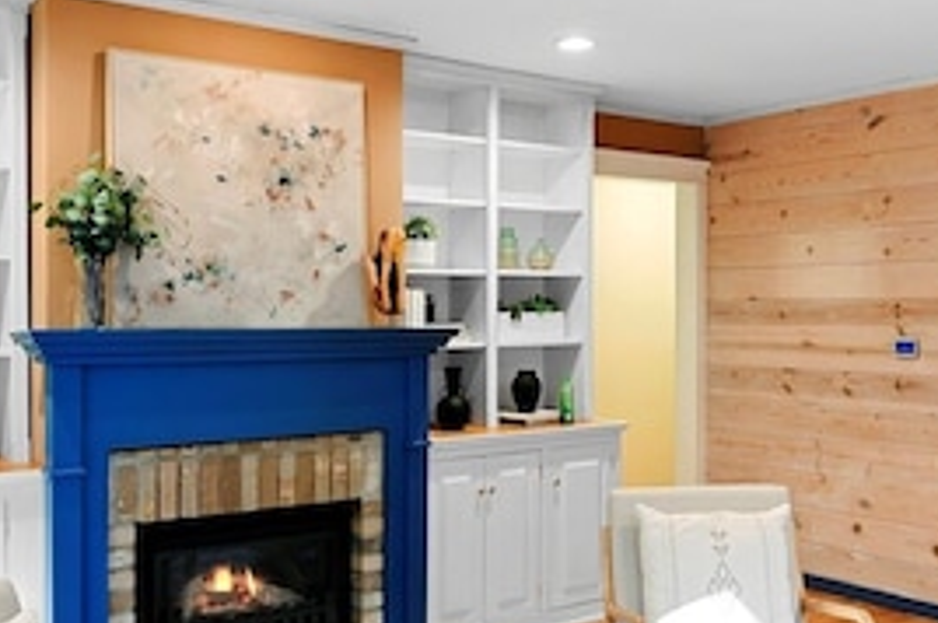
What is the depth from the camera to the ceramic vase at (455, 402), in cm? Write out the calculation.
Edge pixels: (454, 365), (451, 432)
Real size across the line of sight ≈ 29.6 cm
Size in the image = √((454 - 451)² + (432 - 365)²) = 67 px
Focal length ≈ 1220 px
Depth = focal length × real size / size in the image = 1220 × 29.6 / 67 = 539.0 cm
